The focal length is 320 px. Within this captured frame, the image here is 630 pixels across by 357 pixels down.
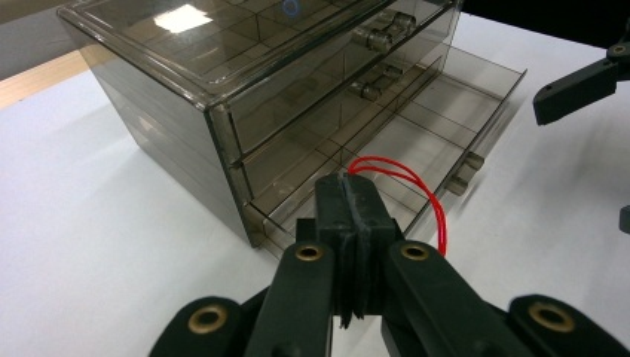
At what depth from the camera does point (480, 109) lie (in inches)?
10.57

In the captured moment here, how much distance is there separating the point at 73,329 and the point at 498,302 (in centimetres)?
22.4

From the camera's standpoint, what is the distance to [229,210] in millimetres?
172

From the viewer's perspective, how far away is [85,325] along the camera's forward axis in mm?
168

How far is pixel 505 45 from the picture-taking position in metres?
0.336

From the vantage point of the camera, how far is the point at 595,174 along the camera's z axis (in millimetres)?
225

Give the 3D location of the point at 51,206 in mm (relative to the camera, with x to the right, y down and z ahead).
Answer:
(-178, 18, 216)

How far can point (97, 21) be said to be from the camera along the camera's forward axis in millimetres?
158

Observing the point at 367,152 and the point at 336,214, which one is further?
the point at 367,152

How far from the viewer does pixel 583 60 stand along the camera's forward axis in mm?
316

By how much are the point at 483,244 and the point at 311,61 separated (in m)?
0.146

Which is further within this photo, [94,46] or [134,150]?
[134,150]

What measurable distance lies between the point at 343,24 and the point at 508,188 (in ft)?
0.517

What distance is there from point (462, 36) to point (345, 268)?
1.186 ft

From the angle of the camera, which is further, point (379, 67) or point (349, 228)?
point (379, 67)

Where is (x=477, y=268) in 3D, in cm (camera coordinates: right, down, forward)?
(9.3, 5.1, 18.4)

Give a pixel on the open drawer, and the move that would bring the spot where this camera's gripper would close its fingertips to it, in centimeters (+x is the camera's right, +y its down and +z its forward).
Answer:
(437, 127), offset (8.8, -4.8, 14.3)

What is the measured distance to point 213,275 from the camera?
0.603 feet
